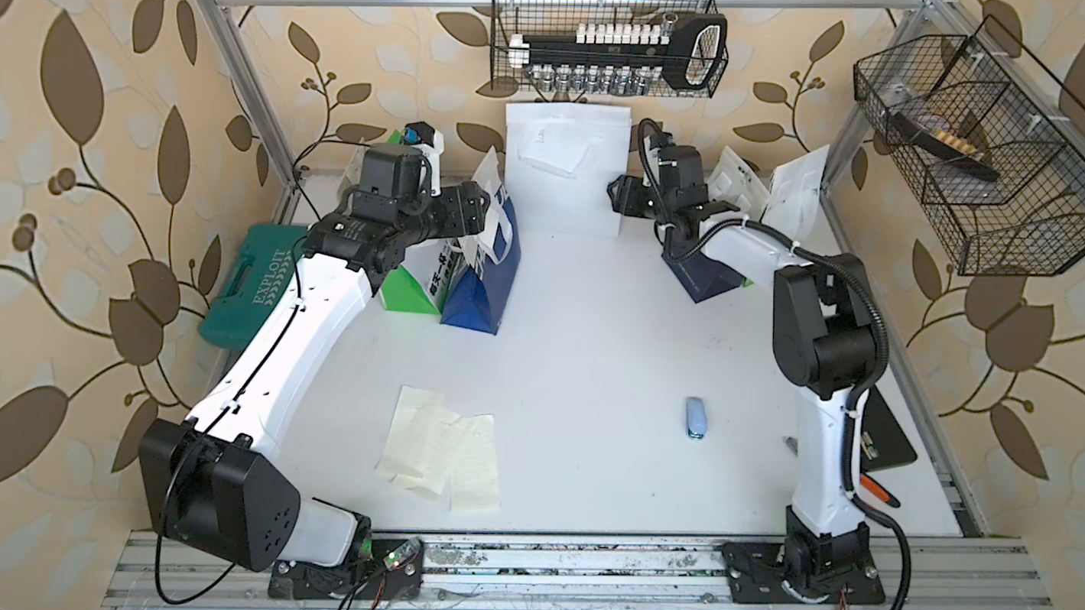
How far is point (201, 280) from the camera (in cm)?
95.1
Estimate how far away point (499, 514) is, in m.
0.804
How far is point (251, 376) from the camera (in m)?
0.447
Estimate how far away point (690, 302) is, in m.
1.025
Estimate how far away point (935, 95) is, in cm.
90.3
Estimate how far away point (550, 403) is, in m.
0.905
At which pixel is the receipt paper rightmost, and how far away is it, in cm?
(670, 468), 84.4 cm
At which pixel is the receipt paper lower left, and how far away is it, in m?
(474, 455), 0.859 m
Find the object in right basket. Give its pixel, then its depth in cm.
(954, 146), 76.4 cm
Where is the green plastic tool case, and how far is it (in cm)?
(259, 245), 105.0 cm
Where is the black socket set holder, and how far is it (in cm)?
(685, 51), 85.1 cm
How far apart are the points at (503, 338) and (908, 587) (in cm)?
64.7
